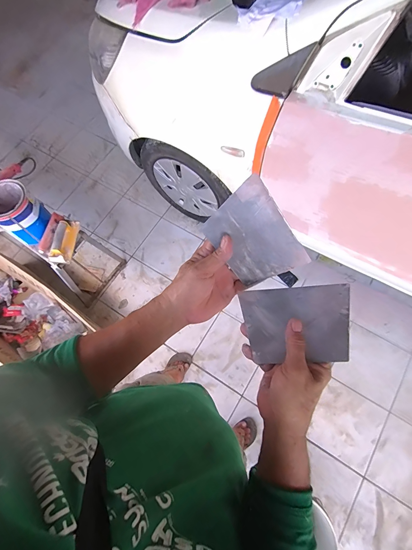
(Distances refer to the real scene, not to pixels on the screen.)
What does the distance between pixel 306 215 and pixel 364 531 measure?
1.262m

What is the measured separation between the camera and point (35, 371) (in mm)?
367

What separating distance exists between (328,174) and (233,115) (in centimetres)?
35.3

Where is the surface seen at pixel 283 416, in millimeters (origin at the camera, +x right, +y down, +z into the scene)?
(89, 161, 323)

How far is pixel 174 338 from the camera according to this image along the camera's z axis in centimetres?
147.0

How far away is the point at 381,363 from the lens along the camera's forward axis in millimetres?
1344

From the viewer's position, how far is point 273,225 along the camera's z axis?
374mm

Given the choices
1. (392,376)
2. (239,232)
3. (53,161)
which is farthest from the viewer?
(53,161)

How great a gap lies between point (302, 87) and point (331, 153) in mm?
189

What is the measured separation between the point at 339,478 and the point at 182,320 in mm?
1254

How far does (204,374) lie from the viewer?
4.572 ft

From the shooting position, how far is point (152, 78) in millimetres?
1027

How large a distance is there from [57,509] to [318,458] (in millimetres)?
1316

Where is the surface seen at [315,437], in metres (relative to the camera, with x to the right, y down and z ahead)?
(0.498, 0.738, 1.289)

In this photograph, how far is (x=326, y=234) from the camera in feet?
3.676

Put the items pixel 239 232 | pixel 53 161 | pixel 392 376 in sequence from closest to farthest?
1. pixel 239 232
2. pixel 392 376
3. pixel 53 161

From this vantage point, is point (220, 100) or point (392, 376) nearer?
point (220, 100)

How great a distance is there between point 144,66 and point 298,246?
0.996m

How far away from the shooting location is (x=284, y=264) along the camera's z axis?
39.7 cm

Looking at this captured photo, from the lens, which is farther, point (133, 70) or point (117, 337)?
point (133, 70)

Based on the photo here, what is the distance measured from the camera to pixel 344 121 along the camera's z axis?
737mm

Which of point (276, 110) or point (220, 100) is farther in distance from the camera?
point (220, 100)

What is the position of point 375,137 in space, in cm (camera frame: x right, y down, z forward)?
(43.6, -35.4, 73.0)
